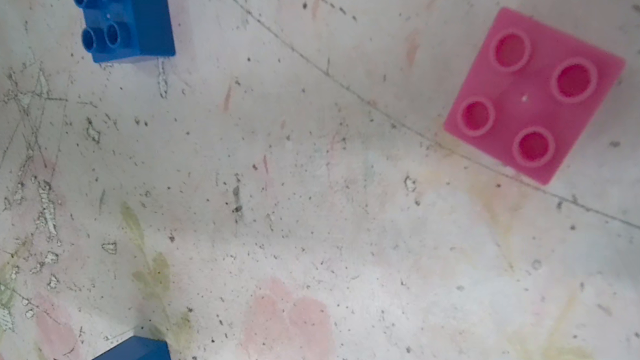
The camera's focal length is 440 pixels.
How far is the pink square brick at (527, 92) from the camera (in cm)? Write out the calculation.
Real size ≈ 3.1 cm
Edge pixels: (472, 64), (587, 124)
Size in pixels = sqrt((587 - 472)^2 + (124 - 64)^2) = 130 px
Depth = focal length * real size / size in pixels = 440 * 3.1 / 130 = 10.5 cm
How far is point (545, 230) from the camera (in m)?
0.14
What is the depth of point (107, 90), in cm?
22.1
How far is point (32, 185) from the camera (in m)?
0.28
